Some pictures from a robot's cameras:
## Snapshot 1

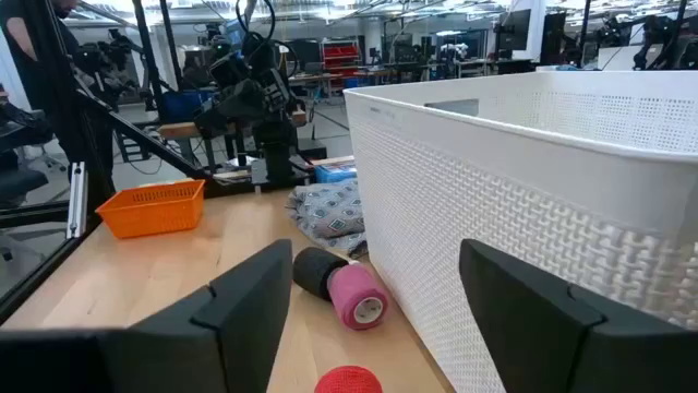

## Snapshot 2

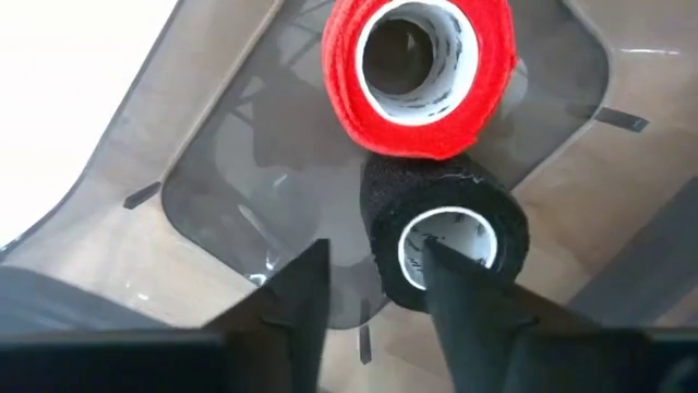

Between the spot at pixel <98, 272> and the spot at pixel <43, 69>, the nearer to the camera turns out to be the spot at pixel <43, 69>.
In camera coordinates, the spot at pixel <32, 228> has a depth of 6.9 inches.
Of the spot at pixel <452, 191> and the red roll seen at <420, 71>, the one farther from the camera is the red roll seen at <420, 71>.
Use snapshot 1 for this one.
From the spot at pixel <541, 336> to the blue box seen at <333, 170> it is 25.5 inches.
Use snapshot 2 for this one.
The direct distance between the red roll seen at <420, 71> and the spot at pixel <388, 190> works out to 2.2 inches.
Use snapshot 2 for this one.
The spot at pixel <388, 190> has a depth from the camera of 4.4 inches.
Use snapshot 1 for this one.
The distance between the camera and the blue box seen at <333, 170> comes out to 28.0 inches.
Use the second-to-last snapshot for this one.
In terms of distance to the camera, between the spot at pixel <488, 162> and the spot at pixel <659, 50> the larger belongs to the spot at pixel <659, 50>.
